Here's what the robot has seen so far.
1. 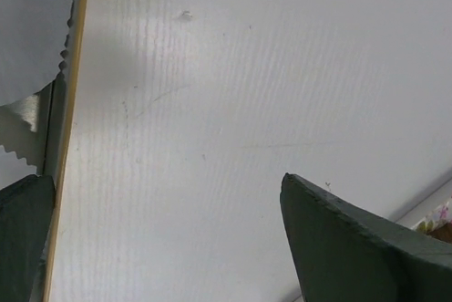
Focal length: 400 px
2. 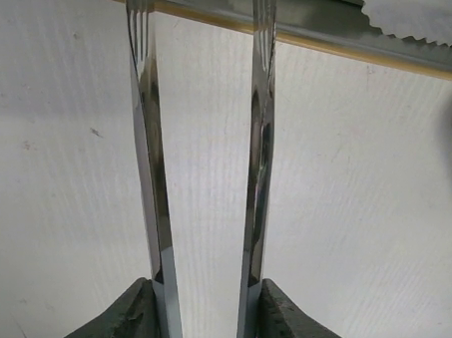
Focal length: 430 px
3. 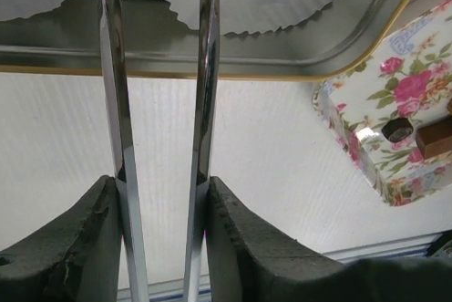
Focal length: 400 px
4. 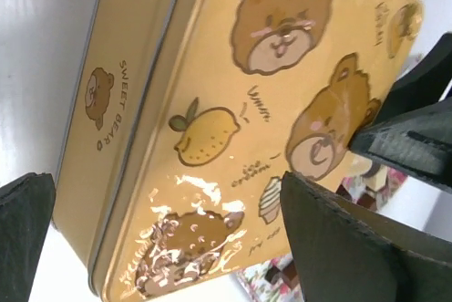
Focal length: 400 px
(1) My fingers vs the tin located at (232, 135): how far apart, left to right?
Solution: Right: 30 millimetres.
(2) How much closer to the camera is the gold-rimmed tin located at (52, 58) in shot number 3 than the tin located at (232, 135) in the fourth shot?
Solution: 50 millimetres.
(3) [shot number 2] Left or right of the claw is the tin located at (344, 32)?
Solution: Right.
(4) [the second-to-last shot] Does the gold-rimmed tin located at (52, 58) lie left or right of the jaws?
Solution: Left.
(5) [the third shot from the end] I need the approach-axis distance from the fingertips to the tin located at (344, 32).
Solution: Around 60 millimetres.
